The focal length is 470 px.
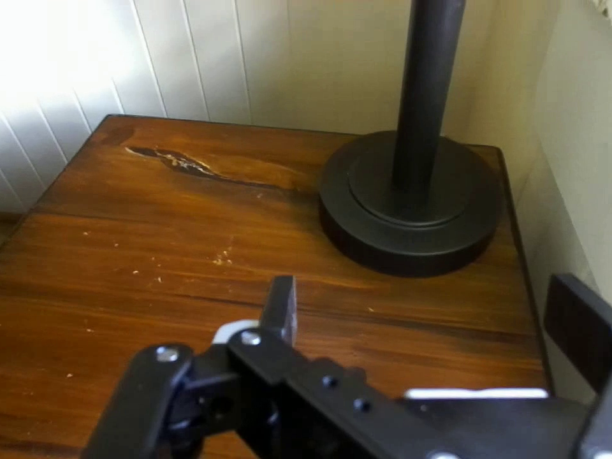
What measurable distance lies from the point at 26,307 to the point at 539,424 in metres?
0.339

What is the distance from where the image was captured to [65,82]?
0.875 meters

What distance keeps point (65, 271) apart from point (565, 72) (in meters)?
0.422

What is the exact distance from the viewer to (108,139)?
46.2 centimetres

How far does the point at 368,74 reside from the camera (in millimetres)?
793

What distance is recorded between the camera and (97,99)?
0.892m

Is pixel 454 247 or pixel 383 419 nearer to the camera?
pixel 383 419

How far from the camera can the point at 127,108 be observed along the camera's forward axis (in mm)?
899

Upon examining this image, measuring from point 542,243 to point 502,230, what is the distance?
8.1cm

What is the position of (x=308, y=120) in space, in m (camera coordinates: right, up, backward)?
(0.005, 0.204, -0.873)

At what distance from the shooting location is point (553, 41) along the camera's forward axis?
0.407 meters

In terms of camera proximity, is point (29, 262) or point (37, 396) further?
point (29, 262)

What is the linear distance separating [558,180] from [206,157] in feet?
1.027

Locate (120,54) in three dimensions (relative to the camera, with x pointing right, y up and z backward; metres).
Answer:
(-0.314, 0.298, -0.821)

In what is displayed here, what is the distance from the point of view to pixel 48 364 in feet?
0.985

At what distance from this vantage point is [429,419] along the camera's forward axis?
0.269 ft

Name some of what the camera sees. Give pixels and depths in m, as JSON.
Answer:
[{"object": "wooden table", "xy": [180, 255], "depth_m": 0.360}]

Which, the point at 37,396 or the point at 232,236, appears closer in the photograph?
the point at 37,396
